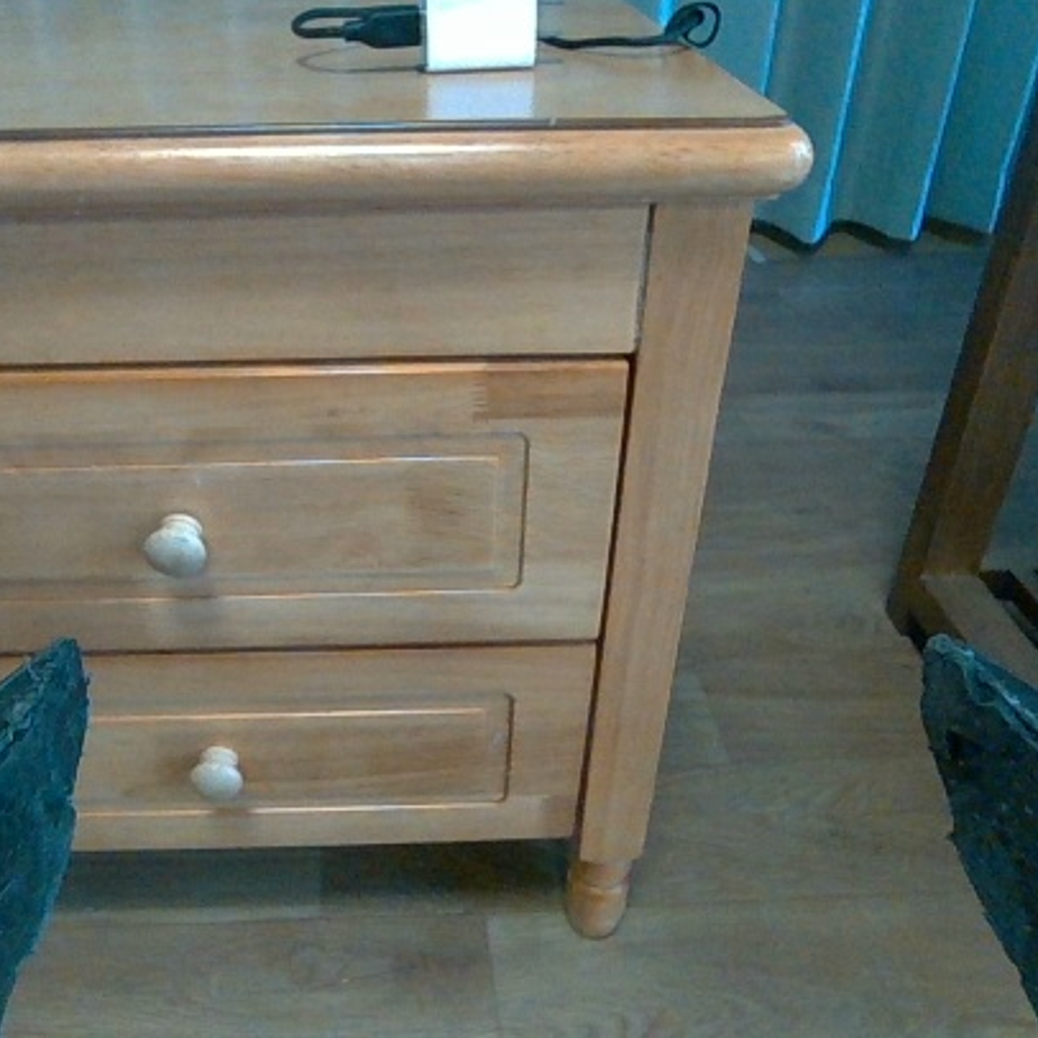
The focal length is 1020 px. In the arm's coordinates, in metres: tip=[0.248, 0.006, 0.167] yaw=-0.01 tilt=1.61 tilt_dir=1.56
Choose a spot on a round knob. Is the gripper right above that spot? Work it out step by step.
Round knob: pixel (177, 550)
Going straight down, the gripper lands: below the picture
Offset right in the picture ~ -0.106 m
Offset up in the picture ~ 0.269 m
Picture right, in the arm's axes = (cos(yaw), sin(yaw)) = (cos(-0.01), sin(-0.01)) = (1.000, -0.010)
Picture up, in the arm's axes = (-sin(yaw), cos(yaw)) = (0.010, 1.000)
Move = offset right * picture right + offset up * picture up = -0.106 * (1.000, -0.010) + 0.269 * (0.010, 1.000) = (-0.103, 0.270) m
Target = tip + move = (0.248, 0.006) + (-0.103, 0.270) = (0.145, 0.276) m
Length of the move = sqrt((-0.103)**2 + 0.270**2) = 0.289 m
Lined up (within 0.02 m)? 0.289 >= 0.02, so no
